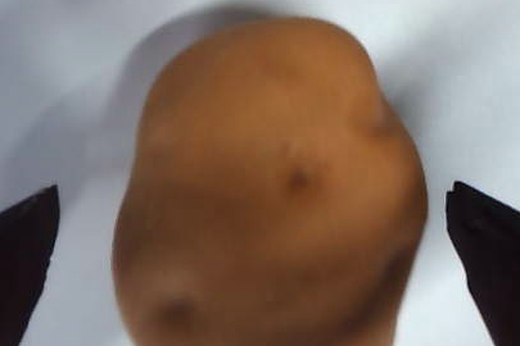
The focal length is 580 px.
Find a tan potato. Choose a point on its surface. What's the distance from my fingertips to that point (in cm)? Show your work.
Where the fingertips would meet: at (254, 204), depth ≈ 13.3 cm
Tan potato: at (272, 219), depth ≈ 10.4 cm
Ahead = object depth − fingertip depth = 10.4 − 13.3 = -2.9 cm
Right of the fingertips ≈ 0.3 cm
Down from the fingertips ≈ -0.3 cm
Distance = √(ahead² + right² + down²) = √((-2.9)² + 0.3² + (-0.3)²) = 2.9 cm
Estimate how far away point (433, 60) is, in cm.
16.8
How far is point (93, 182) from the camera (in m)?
0.166
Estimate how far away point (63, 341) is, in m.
0.098
